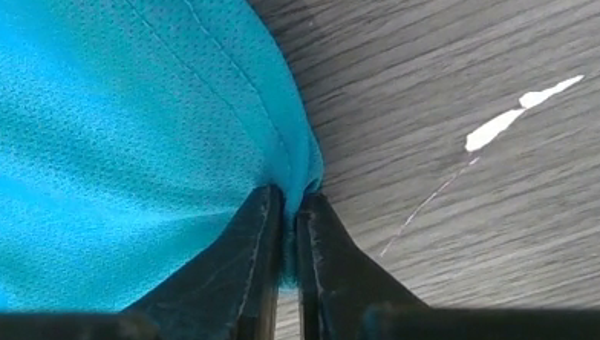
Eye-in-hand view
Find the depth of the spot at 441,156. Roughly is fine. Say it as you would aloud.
Six inches
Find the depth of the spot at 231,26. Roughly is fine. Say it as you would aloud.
Five inches
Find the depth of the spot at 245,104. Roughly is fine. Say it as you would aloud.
Five inches
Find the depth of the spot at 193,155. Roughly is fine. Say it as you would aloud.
Six inches
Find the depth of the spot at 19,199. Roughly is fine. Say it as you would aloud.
Six inches
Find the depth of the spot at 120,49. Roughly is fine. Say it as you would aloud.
Five inches
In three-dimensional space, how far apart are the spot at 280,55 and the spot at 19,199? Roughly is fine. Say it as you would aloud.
Three inches
